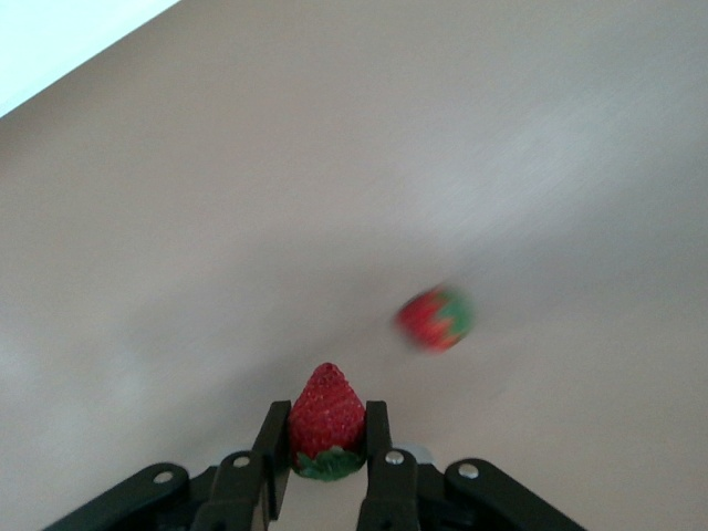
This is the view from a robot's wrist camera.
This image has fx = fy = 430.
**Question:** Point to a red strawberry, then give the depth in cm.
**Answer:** column 328, row 415, 14.7 cm

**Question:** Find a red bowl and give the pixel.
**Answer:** I can't spot any red bowl.

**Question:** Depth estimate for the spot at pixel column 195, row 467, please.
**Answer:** 25.9 cm

